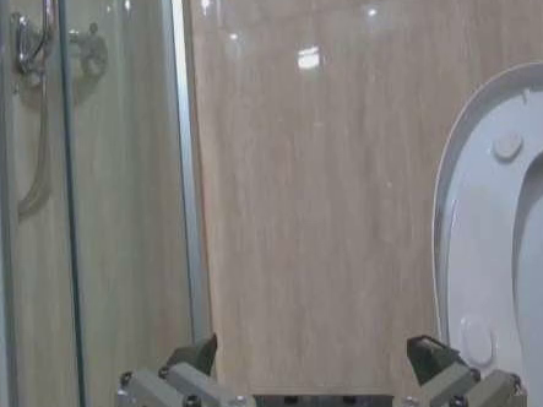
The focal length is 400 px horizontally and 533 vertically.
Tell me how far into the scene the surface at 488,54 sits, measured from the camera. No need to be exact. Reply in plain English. In camera coordinates, the surface at 488,54 has a depth of 806 millimetres.
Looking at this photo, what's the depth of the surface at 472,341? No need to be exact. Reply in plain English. From where the picture was taken, the surface at 472,341 is about 460 millimetres away.
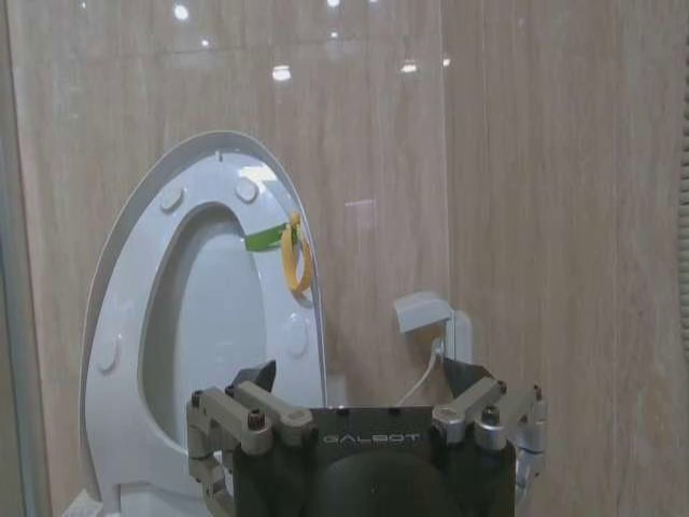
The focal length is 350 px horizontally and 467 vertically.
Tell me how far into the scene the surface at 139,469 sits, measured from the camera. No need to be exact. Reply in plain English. In camera coordinates, the surface at 139,469 has a depth of 529 millimetres.
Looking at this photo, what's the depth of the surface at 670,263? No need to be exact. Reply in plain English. From where the picture was taken, the surface at 670,263 is about 286 millimetres away.
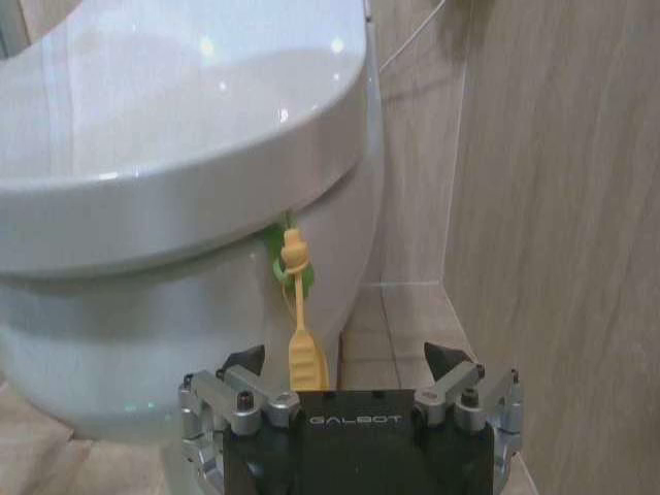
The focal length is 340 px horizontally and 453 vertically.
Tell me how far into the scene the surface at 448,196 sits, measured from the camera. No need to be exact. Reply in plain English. In camera coordinates, the surface at 448,196 has a depth of 879 millimetres.
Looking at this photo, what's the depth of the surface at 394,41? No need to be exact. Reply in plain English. From where the picture was taken, the surface at 394,41 is about 773 millimetres away.
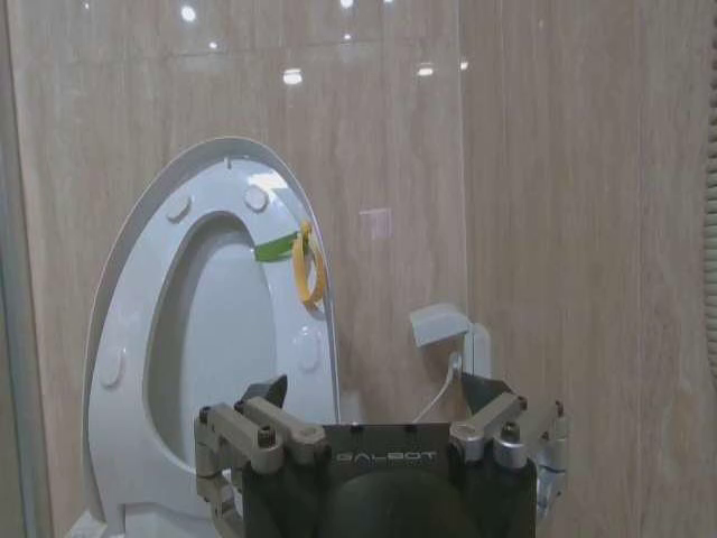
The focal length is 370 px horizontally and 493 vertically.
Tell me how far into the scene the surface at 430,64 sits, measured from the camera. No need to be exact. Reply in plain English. In camera coordinates, the surface at 430,64 has a depth of 864 millimetres.
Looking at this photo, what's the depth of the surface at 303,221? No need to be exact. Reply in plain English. From where the picture was taken, the surface at 303,221 is about 572 millimetres away.
